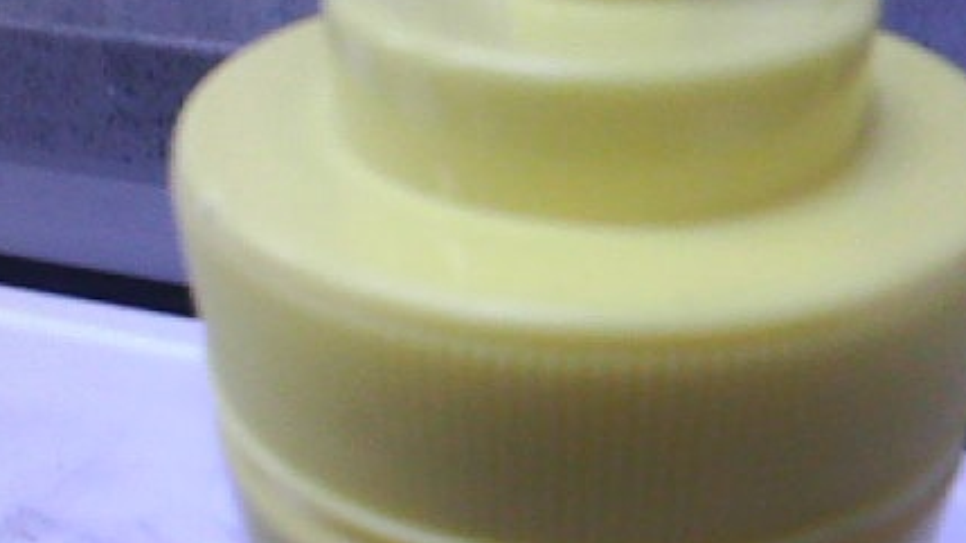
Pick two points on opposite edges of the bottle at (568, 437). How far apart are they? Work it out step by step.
Physical size ≈ 6.5 cm
Edges: (226, 437), (964, 437)
Size in pixels = 964 − 226 = 738 px
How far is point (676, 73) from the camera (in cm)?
7.2
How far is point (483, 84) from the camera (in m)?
0.073
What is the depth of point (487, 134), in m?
0.074
